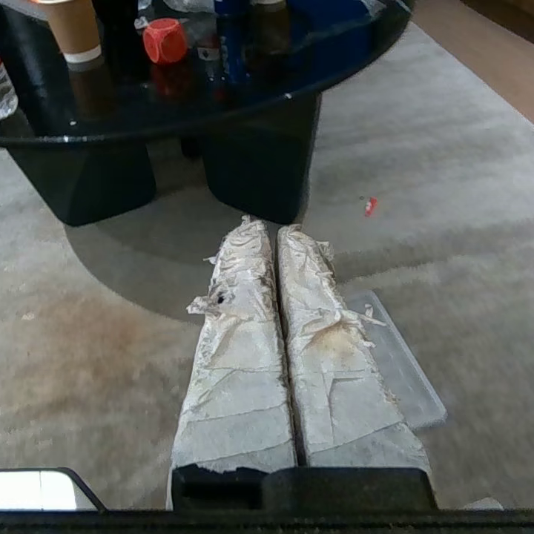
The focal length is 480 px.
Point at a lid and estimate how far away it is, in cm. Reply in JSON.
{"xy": [406, 378], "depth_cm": 78.3}
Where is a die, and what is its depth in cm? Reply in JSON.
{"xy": [165, 40], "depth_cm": 68.3}
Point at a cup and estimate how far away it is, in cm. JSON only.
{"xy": [73, 30], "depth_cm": 71.4}
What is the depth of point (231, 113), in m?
0.594
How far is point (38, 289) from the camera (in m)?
1.020
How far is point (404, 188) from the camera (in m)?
1.101
